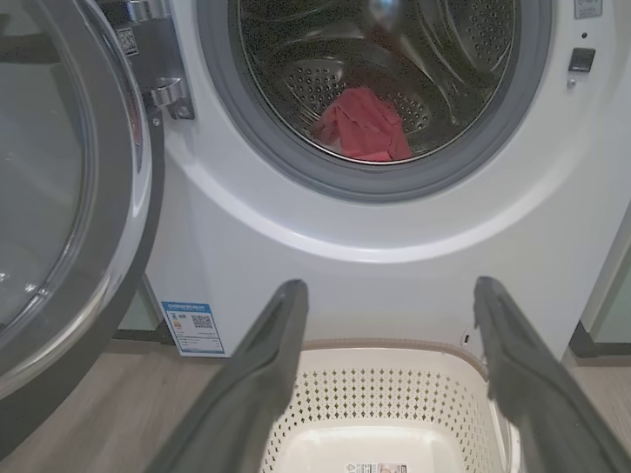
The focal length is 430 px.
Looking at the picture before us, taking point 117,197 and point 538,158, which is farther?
point 538,158

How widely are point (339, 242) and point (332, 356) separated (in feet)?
0.489

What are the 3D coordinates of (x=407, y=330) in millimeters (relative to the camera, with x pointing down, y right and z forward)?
(137, 132, 606)

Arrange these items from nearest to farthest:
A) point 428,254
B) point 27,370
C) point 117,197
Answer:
1. point 27,370
2. point 117,197
3. point 428,254

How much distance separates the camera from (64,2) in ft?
0.879

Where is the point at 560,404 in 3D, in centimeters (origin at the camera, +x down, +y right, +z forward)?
(2.7, 3.8, 6.1)

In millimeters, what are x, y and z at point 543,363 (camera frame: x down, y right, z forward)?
(22, 39, 68)

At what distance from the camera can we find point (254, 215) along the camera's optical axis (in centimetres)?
53.7

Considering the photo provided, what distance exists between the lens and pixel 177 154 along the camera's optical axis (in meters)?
0.492

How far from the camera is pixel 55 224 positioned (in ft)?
1.160

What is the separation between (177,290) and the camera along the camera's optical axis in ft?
2.057

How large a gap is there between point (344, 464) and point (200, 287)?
0.994 ft

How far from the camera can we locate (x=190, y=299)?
63.4 centimetres

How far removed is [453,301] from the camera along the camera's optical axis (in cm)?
55.8

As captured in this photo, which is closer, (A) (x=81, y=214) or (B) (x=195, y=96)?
(A) (x=81, y=214)

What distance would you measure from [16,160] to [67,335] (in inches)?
4.90

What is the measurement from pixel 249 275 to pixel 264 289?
0.095 ft

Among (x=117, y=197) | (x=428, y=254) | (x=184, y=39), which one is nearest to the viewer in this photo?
(x=117, y=197)

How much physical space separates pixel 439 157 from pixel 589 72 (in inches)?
6.77

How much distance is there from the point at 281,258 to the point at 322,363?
0.481 feet

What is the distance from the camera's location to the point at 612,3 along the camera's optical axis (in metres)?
0.333

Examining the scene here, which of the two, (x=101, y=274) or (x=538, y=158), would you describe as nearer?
(x=101, y=274)

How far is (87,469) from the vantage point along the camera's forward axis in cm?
63.0
